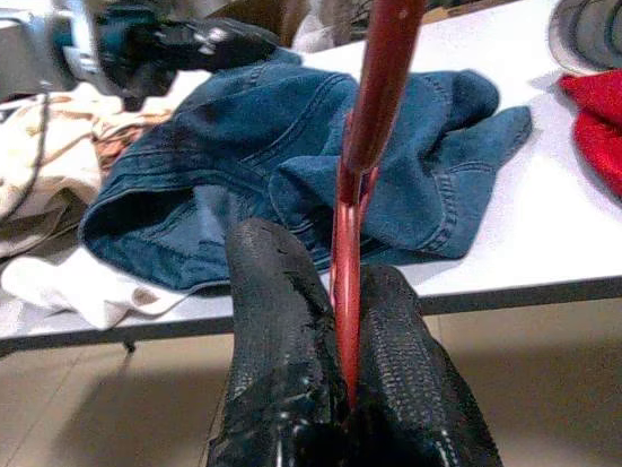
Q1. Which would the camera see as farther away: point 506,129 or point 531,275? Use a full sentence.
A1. Checking point 506,129 against point 531,275, the farther from the camera turns out to be point 506,129.

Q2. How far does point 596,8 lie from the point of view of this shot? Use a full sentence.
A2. Along the camera's viewing axis, point 596,8 is 41.4 cm out.

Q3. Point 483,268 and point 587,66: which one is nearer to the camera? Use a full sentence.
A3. Between point 483,268 and point 587,66, the one that comes first in depth is point 483,268.

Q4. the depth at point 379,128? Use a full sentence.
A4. From the lens, point 379,128 is about 6.4 cm away.

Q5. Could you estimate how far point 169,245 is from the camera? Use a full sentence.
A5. Point 169,245 appears at a camera distance of 33.1 cm.

